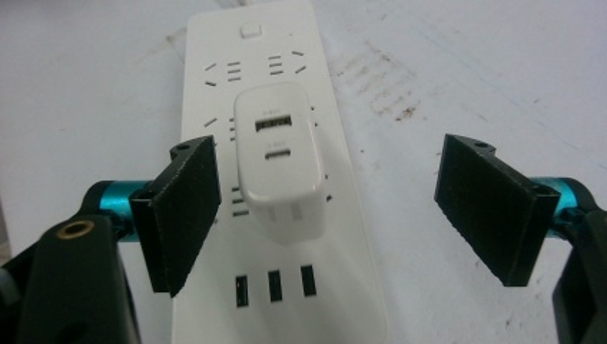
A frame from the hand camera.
(1) Is the point at (92, 177) further away from the camera than the point at (208, 149)?
Solution: yes
(2) Is the point at (27, 199) further away from the camera than the point at (514, 260)?
Solution: yes
(3) Is the point at (533, 212) further away from the camera than the point at (214, 121)?
Solution: no
(4) What's the camera's distance to the point at (96, 267)?
Solution: 0.056 m
(5) Distance between the point at (92, 177) and the point at (533, 212) please
Solution: 0.221 m
(6) how far the point at (27, 199) from the point at (514, 260)
Solution: 0.246 m
